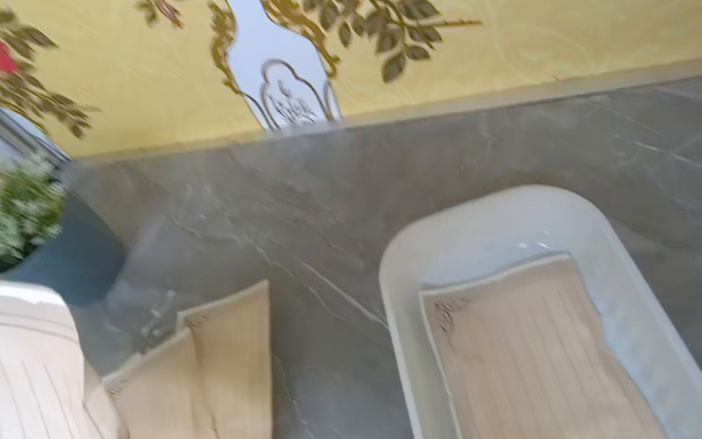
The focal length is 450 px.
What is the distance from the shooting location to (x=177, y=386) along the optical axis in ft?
1.402

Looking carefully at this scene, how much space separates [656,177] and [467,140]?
0.535 feet

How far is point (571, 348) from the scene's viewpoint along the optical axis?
15.29 inches

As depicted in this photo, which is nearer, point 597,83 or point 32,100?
point 597,83

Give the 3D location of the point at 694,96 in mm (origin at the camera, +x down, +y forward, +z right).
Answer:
(-104, 484, 303)

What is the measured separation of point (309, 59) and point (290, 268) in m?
0.237

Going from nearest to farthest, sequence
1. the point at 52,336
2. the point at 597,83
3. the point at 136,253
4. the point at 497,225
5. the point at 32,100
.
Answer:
the point at 52,336 < the point at 497,225 < the point at 597,83 < the point at 136,253 < the point at 32,100

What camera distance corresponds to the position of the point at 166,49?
548mm

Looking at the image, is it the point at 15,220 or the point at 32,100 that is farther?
the point at 32,100

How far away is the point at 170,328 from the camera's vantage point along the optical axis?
0.494m

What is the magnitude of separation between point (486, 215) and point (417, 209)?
8.9 cm

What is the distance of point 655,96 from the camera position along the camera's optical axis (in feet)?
1.628

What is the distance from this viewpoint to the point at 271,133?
2.043 ft

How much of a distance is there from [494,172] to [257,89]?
306 millimetres

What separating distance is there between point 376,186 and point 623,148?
0.226m

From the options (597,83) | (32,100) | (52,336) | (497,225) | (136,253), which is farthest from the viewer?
(32,100)

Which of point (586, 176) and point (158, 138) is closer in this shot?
point (586, 176)

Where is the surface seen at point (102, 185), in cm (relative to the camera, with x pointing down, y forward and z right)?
(-5.2, 67.4, -40.7)

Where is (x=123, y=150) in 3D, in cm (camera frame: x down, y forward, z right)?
(-11.1, 71.3, -39.1)

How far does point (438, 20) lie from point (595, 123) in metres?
0.179

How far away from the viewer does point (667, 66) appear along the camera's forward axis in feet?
1.649

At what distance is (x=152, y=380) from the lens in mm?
438

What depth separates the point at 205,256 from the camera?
0.538 metres
